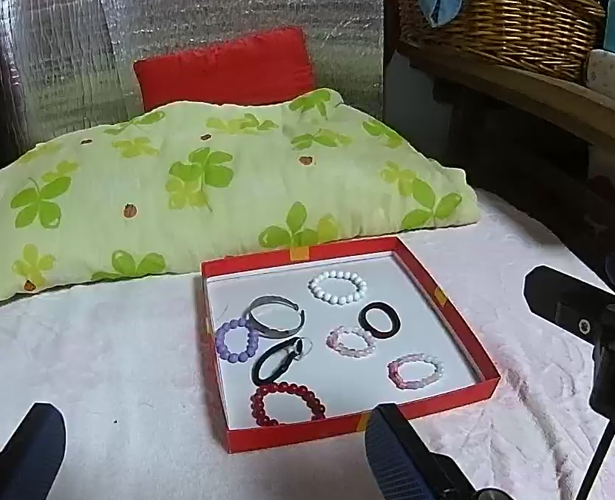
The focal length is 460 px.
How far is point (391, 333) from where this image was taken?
483mm

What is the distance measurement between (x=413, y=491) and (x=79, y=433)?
14.90 inches

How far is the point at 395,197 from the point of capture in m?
0.665

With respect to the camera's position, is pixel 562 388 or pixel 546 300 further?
pixel 562 388

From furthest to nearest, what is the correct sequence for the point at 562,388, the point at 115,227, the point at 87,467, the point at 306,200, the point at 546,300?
the point at 306,200, the point at 115,227, the point at 562,388, the point at 87,467, the point at 546,300

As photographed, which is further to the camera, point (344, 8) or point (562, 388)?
point (344, 8)

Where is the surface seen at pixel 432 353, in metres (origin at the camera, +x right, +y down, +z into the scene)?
(0.136, 0.107, 0.465)

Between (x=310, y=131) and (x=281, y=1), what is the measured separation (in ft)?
1.617

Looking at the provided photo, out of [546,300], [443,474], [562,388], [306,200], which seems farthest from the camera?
[306,200]

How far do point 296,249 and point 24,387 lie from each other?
370 millimetres

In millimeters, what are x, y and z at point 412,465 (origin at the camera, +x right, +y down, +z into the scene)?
(25, 46, 91)

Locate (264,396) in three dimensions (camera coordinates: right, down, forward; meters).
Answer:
(-0.037, 0.136, 0.406)

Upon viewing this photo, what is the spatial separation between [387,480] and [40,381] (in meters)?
0.440

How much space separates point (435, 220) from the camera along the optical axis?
69.1cm

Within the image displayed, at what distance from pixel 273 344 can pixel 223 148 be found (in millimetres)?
335

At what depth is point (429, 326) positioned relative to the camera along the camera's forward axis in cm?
50.1

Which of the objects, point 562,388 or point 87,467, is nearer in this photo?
point 87,467

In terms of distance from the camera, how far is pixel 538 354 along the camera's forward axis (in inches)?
18.67

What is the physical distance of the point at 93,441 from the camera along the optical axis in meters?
0.354

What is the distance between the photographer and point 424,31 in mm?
844

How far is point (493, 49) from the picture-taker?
754 millimetres

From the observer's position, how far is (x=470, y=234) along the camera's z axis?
70.4 cm

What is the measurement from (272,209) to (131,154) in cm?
22.9
